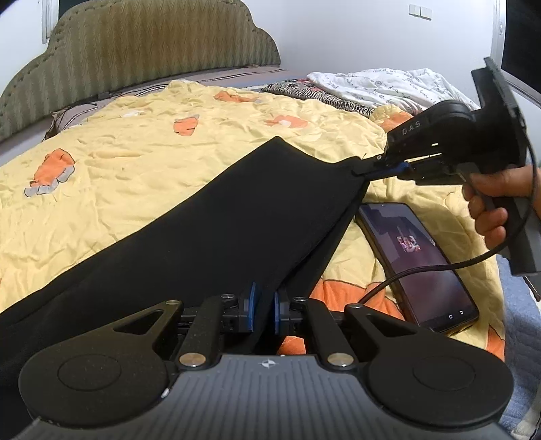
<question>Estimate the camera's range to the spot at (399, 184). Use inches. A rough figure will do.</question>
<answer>About 11 in</answer>
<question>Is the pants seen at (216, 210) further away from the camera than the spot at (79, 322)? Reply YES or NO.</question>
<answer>YES</answer>
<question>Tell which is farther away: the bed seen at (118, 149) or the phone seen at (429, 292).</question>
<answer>The bed</answer>
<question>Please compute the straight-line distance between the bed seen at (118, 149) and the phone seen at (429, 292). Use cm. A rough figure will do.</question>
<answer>About 43 cm</answer>
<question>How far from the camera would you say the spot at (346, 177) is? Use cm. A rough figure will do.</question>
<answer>About 25 cm</answer>
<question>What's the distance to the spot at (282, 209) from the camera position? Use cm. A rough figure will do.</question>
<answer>About 22 cm</answer>
